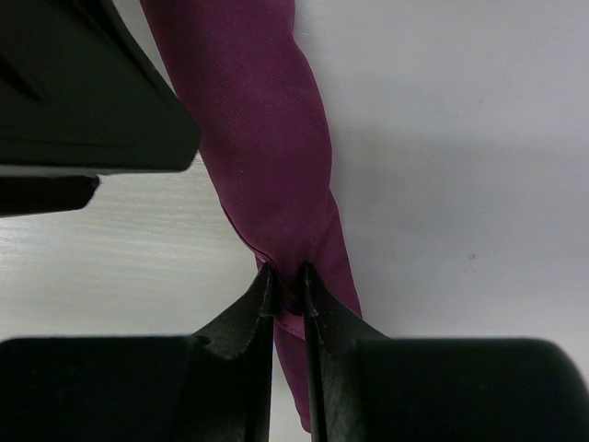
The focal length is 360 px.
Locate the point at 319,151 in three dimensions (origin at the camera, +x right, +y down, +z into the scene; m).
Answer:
(0.010, -0.025, 0.130)

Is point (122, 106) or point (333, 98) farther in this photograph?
point (333, 98)

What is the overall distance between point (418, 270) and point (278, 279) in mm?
66

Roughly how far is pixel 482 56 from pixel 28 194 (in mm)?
149

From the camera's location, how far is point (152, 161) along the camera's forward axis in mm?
72

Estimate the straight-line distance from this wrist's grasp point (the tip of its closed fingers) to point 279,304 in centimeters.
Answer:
1.5

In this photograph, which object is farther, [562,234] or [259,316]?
[562,234]

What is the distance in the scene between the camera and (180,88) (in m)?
0.118

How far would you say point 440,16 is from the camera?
0.395ft

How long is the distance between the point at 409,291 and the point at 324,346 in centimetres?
11.0

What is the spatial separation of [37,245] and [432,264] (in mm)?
177

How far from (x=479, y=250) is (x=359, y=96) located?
0.086 meters

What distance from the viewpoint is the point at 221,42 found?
11.2cm

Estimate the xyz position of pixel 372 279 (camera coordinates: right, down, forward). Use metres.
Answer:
(0.036, 0.026, 0.164)

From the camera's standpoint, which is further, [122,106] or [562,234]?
[562,234]

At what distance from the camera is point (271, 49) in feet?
0.385

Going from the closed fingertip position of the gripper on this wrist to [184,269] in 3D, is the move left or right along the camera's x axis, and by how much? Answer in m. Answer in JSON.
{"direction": "left", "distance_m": 0.047}

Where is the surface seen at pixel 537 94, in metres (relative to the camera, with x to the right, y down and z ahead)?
(0.090, -0.047, 0.130)

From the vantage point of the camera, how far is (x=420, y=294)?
0.167 meters

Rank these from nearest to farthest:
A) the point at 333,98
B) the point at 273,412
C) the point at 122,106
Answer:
1. the point at 122,106
2. the point at 333,98
3. the point at 273,412

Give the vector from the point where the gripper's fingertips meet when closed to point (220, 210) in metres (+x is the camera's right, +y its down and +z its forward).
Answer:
(-0.029, -0.026, 0.002)

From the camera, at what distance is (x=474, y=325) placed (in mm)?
174

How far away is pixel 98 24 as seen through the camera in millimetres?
64

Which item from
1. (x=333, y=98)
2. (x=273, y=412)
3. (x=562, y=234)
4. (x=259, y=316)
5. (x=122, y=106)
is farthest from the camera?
(x=273, y=412)

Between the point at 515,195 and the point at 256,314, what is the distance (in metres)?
0.119

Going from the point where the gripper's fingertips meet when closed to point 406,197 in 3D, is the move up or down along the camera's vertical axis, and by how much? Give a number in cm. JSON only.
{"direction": "up", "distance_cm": 3.1}

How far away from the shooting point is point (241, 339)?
0.246 feet
